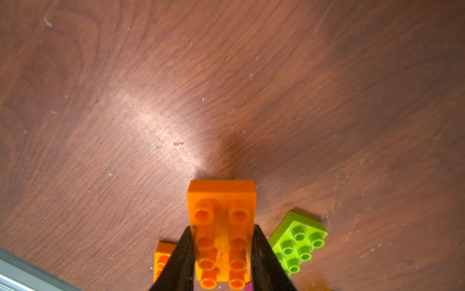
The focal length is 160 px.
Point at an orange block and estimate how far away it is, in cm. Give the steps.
Pixel: (221, 202)
Edge pixels: (192, 235), (252, 235)
Apparent size = 252 - 192 = 60 px
Real size ≈ 3.1 cm
Depth = focal length × real size / apparent size = 160 × 3.1 / 60 = 8.3 cm
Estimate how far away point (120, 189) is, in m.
0.12
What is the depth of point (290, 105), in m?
0.10
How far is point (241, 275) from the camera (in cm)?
9.2
